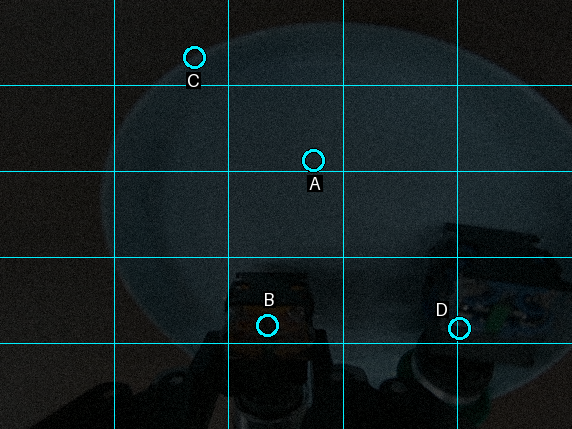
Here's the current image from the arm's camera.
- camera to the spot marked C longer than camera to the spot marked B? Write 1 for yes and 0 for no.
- 0
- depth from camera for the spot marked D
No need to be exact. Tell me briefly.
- The depth is 0.12 m.
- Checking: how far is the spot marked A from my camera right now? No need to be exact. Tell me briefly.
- 0.13 m or so.
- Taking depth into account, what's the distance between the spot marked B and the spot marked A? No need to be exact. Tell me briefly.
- About 0.06 m, straight-line.
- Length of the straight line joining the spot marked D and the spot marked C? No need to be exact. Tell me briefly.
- That's roughly 0.12 m.
